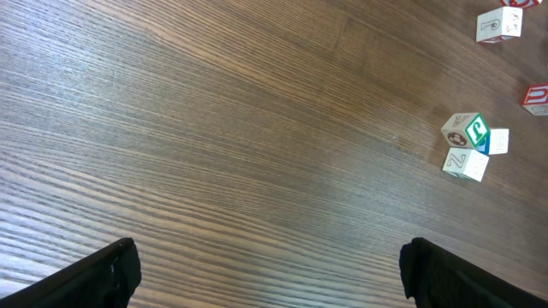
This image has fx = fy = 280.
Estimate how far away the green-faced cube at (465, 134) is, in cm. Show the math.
Physical span ≈ 3.9 cm
Edges: (465, 113), (465, 147)
Span in the image = 147 − 113 = 34 px
Distance from the camera = focal length × physical span / span in the image = 280 × 3.9 / 34 = 32.1 cm
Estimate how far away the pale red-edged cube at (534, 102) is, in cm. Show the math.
Physical span ≈ 4.0 cm
Edges: (534, 85), (534, 115)
Span in the image = 115 − 85 = 30 px
Distance from the camera = focal length × physical span / span in the image = 280 × 4.0 / 30 = 37.3 cm
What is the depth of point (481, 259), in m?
0.373
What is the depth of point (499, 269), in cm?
38.6
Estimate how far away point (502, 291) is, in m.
0.061
